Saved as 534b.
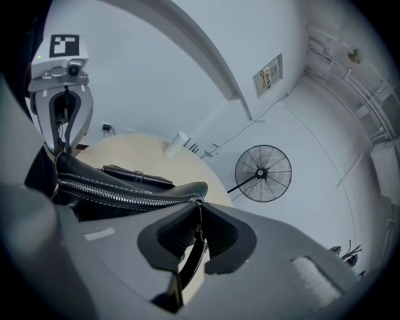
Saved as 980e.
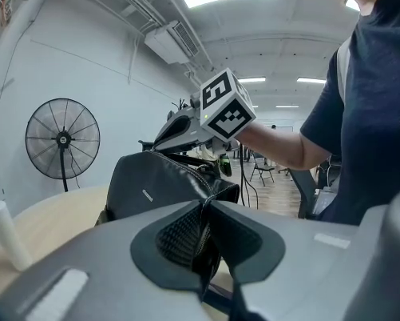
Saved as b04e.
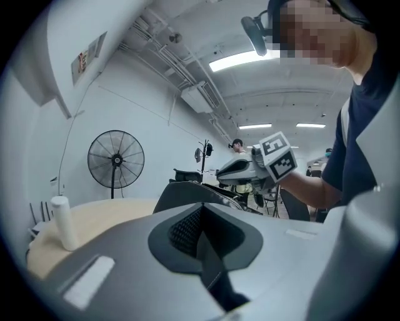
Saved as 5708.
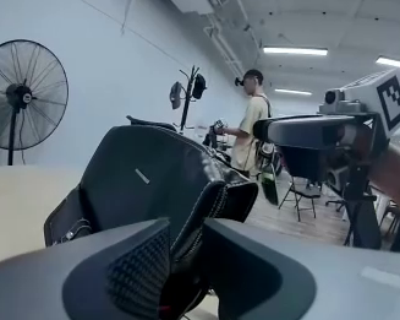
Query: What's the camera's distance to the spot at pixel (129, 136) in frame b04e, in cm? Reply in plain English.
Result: The z-distance from the camera to the spot at pixel (129, 136) in frame b04e is 108.4 cm.
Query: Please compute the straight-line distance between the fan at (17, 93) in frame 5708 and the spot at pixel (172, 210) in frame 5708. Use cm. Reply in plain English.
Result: distance from the fan at (17, 93) in frame 5708 to the spot at pixel (172, 210) in frame 5708 is roughly 143.8 cm
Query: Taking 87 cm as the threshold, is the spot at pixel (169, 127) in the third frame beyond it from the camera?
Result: yes
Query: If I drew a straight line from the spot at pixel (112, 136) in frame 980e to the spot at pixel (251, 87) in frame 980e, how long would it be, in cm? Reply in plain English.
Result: The actual distance between the spot at pixel (112, 136) in frame 980e and the spot at pixel (251, 87) in frame 980e is close to 541.8 cm.
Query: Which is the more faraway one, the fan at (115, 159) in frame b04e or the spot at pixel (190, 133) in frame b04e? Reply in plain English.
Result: Between the fan at (115, 159) in frame b04e and the spot at pixel (190, 133) in frame b04e, the one lying at greater depth is the spot at pixel (190, 133) in frame b04e.
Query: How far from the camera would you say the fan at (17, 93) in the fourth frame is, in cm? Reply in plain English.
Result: The z-distance from the camera to the fan at (17, 93) in the fourth frame is 83.8 cm.
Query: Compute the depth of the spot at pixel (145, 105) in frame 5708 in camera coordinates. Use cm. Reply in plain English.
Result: The camera is separated from the spot at pixel (145, 105) in frame 5708 by 240.4 cm.
